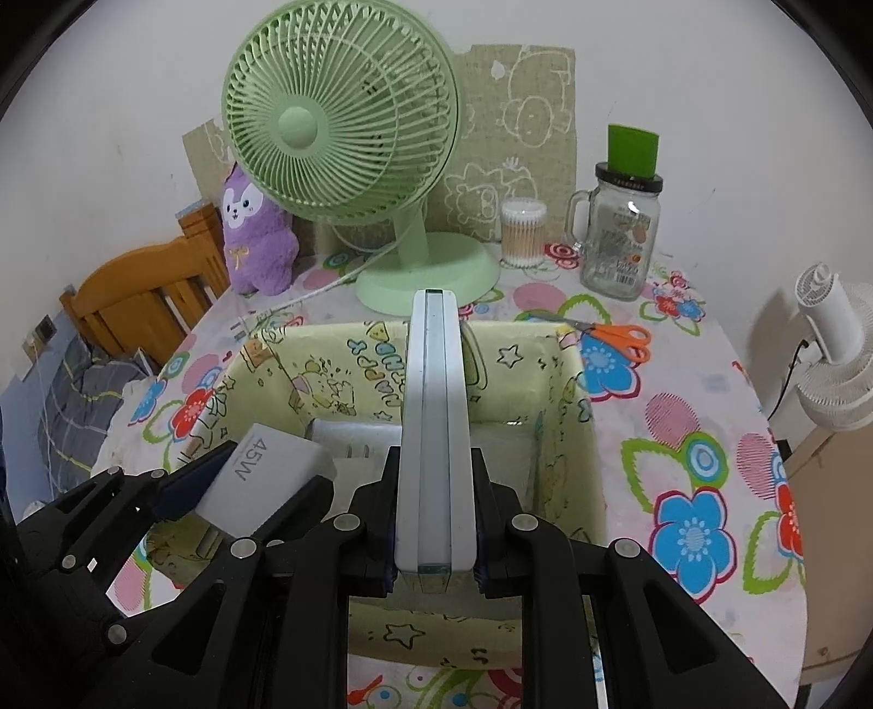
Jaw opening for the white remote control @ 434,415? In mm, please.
20 mm
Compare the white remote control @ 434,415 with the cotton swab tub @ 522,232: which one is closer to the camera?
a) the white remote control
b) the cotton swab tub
a) the white remote control
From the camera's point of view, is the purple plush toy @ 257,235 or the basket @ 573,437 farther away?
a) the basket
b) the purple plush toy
b) the purple plush toy
